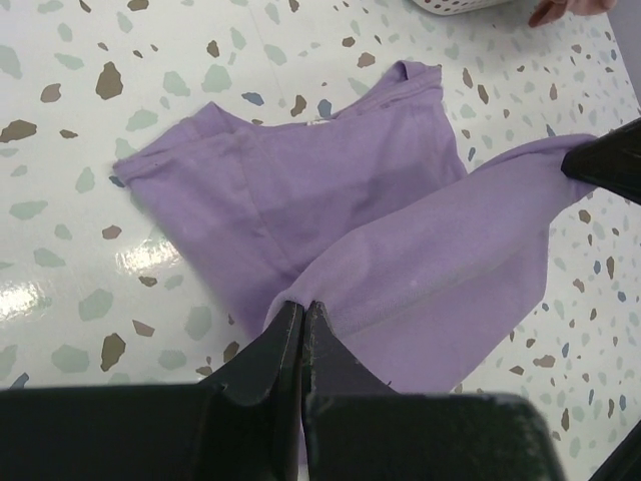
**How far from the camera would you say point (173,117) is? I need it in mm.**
254 mm

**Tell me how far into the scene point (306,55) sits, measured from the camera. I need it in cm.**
30.5 cm

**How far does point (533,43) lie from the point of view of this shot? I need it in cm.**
43.6 cm

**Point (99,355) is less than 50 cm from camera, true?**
yes

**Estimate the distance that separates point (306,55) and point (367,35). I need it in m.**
0.066 m

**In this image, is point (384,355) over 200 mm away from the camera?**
yes

